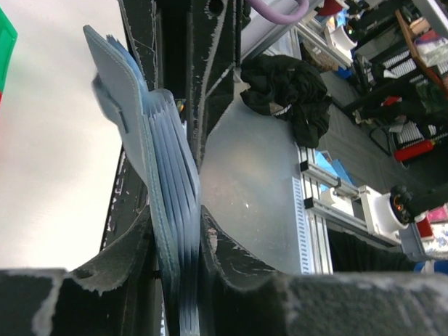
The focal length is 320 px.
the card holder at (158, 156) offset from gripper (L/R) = 6 millimeters left.
